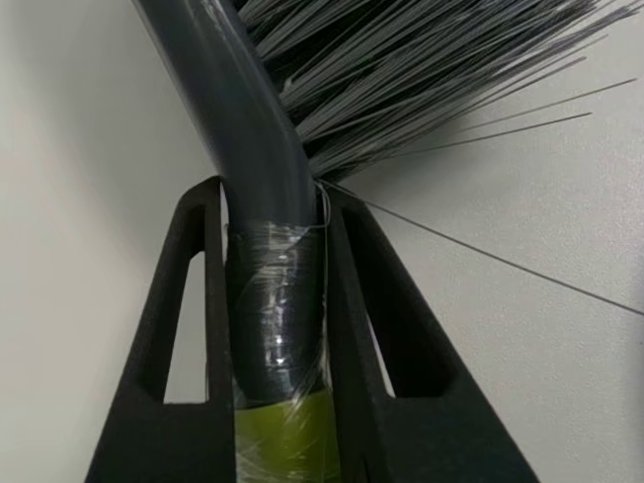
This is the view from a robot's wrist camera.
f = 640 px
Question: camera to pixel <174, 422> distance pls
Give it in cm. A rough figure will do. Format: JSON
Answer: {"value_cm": 8}

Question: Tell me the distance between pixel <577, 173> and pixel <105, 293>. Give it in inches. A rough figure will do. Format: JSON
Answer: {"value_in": 5}

